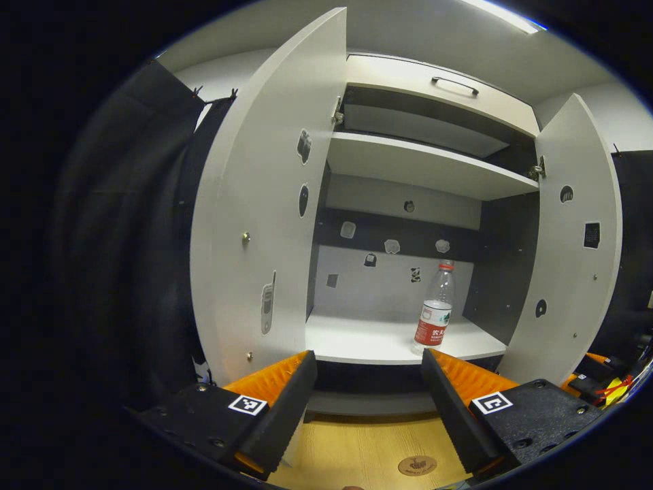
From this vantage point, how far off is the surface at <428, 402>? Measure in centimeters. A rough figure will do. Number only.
37
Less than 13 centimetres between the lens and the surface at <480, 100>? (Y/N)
N
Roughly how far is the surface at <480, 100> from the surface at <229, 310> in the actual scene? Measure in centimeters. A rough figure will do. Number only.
59
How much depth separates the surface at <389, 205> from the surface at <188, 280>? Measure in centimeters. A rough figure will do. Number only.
19
